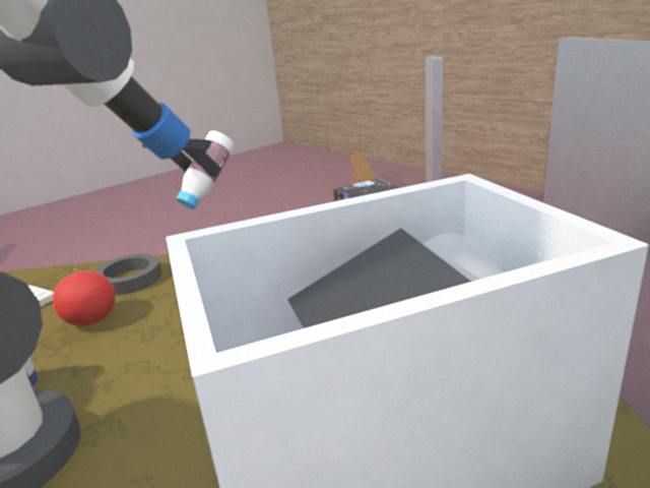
Straight-line distance, the bottle seen at [199, 176] to the spot at pixel [623, 318], in inches? Return JSON.
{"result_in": 21.7}
I need to know which is nearer the camera, the spot at pixel [623, 318] or the bottle seen at [199, 176]. Return JSON.
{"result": "spot at pixel [623, 318]"}
distance camera the spot at pixel [110, 330]
I need it in inches. Return JSON.
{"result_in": 27.9}
Please tell me the depth of the spot at pixel [67, 29] as seen from the camera. I need it in inches. Return JSON.
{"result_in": 19.4}
